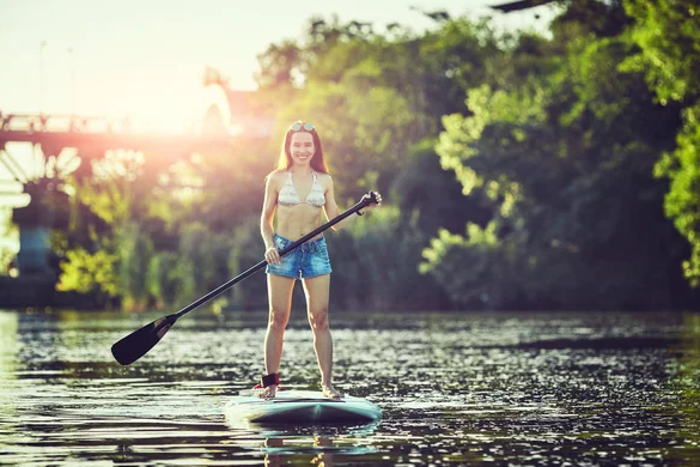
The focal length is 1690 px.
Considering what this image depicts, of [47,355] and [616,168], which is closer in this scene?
[47,355]

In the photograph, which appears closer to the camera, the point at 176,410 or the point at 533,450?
the point at 533,450

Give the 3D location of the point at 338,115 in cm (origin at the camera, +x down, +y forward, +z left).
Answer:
(-530, 7600, 54)

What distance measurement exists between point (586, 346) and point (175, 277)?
3576 centimetres

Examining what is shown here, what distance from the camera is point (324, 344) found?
499 inches

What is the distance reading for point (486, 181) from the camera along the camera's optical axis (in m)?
55.4

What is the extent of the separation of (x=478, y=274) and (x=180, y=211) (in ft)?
68.3

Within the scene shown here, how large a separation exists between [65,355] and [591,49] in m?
32.6

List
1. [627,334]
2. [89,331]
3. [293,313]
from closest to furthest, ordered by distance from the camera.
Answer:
[627,334]
[89,331]
[293,313]

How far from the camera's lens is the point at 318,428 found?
37.9ft

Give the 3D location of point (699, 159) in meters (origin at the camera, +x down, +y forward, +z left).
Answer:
(-1.84, 42.18, -8.72)

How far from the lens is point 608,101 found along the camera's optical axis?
5199 cm

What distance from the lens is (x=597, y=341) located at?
85.2ft

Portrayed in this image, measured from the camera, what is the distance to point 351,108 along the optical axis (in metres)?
75.7

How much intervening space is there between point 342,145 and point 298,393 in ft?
204

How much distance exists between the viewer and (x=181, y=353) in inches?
913

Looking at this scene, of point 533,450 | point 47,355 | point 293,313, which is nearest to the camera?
point 533,450

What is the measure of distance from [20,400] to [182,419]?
2.54 meters

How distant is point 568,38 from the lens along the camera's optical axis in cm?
7705

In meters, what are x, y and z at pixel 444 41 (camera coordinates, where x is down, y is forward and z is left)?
(-9.07, 79.80, -4.46)

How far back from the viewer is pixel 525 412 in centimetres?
1260

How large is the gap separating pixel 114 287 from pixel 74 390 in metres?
48.7
